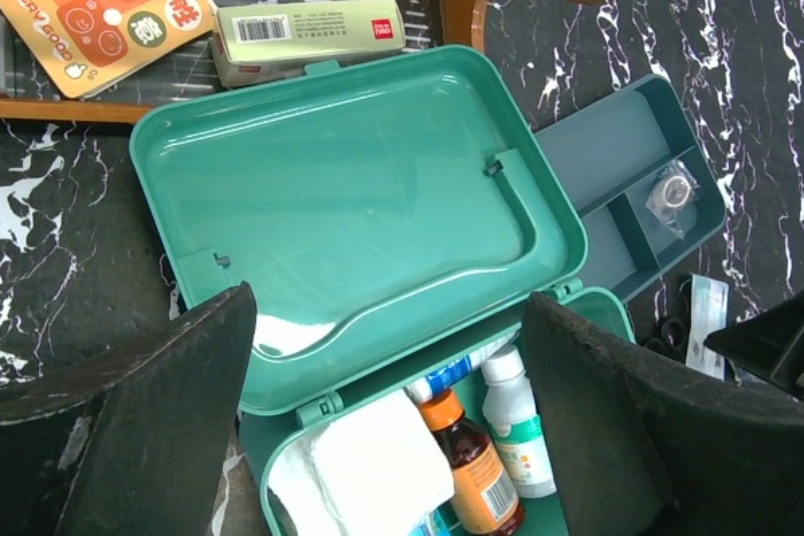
<question>From the jaws, how far left or right is the spiral notebook?
[a] right by 17 cm
[b] left by 17 cm</question>
<answer>b</answer>
<question>How far from the tips of my gripper is the lid at 388,204?
[a] 6 cm
[b] 15 cm
[c] 9 cm
[d] 3 cm</question>
<answer>b</answer>
<question>Where along the depth axis is the spiral notebook, counting from the camera?
[a] 31 cm
[b] 51 cm
[c] 84 cm</question>
<answer>a</answer>
